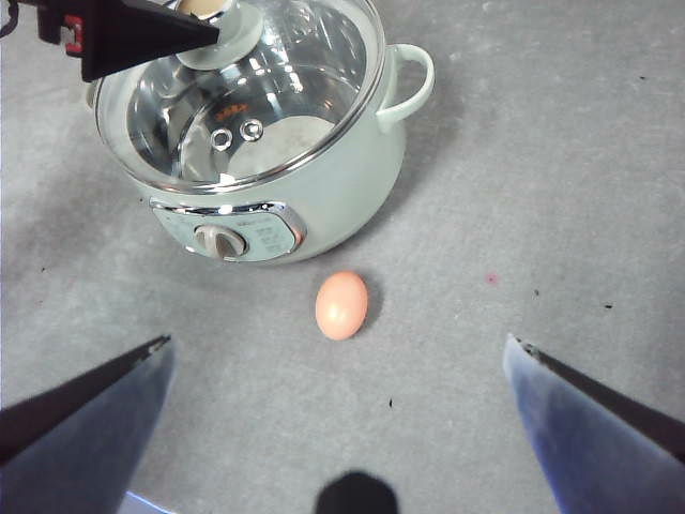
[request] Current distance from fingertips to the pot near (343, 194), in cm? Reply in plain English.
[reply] The gap between the jaw tips and the pot near (343, 194) is about 25.3 cm.
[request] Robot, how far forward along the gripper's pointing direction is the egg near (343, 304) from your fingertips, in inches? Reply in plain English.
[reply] The fingertips would draw even with the egg near (343, 304) after a forward move of 8.9 in.
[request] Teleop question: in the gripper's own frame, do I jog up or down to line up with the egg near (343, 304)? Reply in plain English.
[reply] For pointing at the egg near (343, 304), the required vertical shift in the tool frame is down.
